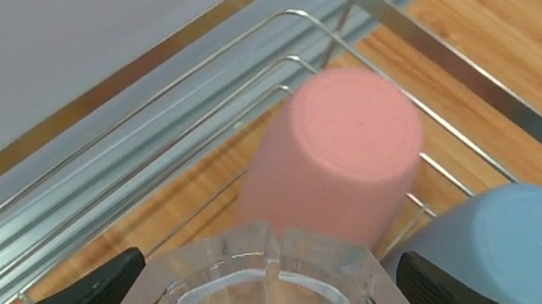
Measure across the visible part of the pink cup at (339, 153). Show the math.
True size ≈ 6.3 cm
Opposite edges: (261, 138), (417, 168)
Size in the image = sqrt((417 - 261)^2 + (168 - 138)^2) = 159 px
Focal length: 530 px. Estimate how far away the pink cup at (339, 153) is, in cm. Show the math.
Distance from the camera = focal length * true size / size in the image = 530 * 6.3 / 159 = 21.0 cm
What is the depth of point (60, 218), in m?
0.320
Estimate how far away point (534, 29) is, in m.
0.425
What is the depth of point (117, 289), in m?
0.129
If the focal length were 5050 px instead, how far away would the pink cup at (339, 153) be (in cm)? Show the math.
Distance from the camera = focal length * true size / size in the image = 5050 * 6.3 / 159 = 200.1 cm
